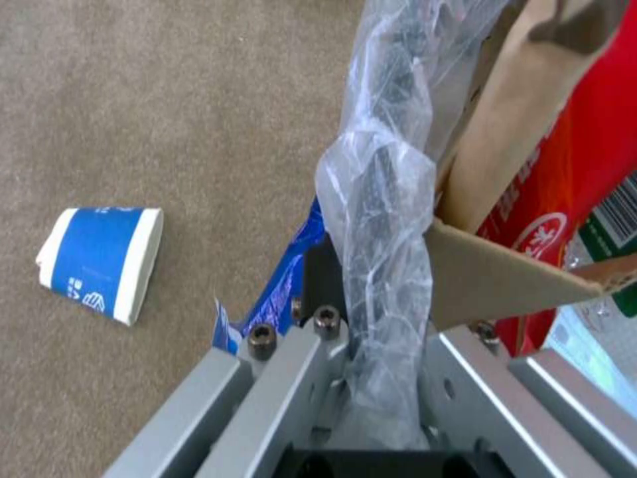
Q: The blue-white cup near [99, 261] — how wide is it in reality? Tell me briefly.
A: The real width of the blue-white cup near [99, 261] is roughly 4.8 in.
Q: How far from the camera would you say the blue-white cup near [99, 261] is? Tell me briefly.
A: From where the picture was taken, the blue-white cup near [99, 261] is about 14.6 in away.
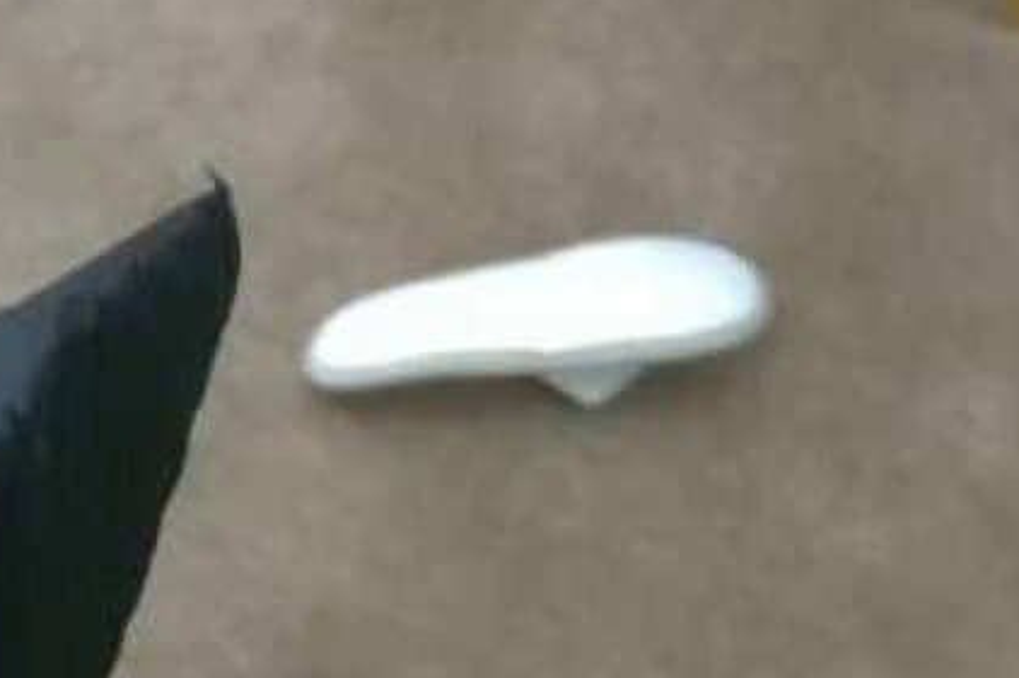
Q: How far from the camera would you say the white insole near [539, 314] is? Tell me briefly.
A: From where the picture was taken, the white insole near [539, 314] is about 25.3 in away.
